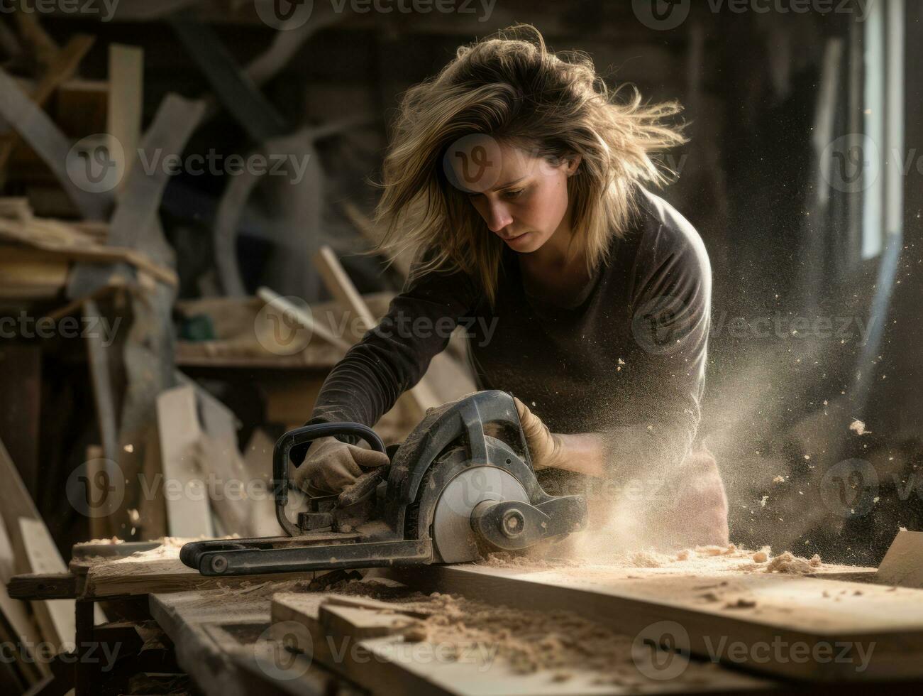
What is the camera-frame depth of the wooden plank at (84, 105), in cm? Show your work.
Opposite edges: (77, 78), (77, 138)
Physical span across the view ≈ 31.8 cm
Span in the image = 138 − 78 = 60 px
Focal length ≈ 910 px
Distance from the camera = focal length × physical span ÷ span in the image = 910 × 31.8 ÷ 60 = 482.3 cm
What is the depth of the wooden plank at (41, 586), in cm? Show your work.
Opposite edges: (6, 588), (76, 585)
Physical span across the view ≈ 18.6 cm
Span in the image = √((76 − 6)² + (588 − 585)²) = 70 px
Distance from the camera = focal length × physical span ÷ span in the image = 910 × 18.6 ÷ 70 = 241.8 cm
